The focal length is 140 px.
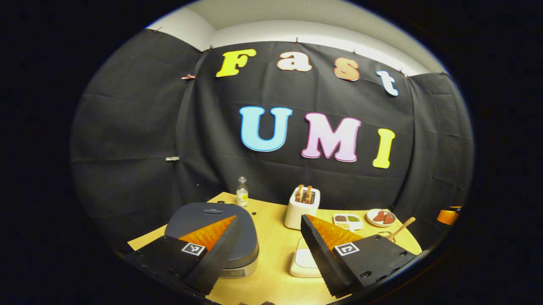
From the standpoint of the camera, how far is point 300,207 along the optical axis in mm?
493

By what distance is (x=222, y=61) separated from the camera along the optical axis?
2.662ft

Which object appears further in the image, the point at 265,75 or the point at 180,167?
the point at 180,167

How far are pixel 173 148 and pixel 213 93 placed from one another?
0.553 m

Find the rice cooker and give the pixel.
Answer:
(245, 238)

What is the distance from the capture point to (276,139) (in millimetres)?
808

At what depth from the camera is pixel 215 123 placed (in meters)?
0.847

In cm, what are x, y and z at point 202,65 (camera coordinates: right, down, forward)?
(-60.5, -90.1, 83.6)

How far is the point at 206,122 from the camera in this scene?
0.845 meters

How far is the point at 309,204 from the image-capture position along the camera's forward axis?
1.628ft

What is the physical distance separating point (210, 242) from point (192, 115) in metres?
1.052

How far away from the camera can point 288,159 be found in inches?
31.72

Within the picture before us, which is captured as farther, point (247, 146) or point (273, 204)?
point (247, 146)

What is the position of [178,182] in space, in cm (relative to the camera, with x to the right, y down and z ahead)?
(-70.3, 23.8, 84.7)

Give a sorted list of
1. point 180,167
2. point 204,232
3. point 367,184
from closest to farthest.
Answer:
point 204,232
point 367,184
point 180,167

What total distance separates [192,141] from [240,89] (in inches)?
21.63

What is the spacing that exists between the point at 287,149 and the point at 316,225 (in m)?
0.706

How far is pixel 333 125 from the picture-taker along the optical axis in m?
0.735
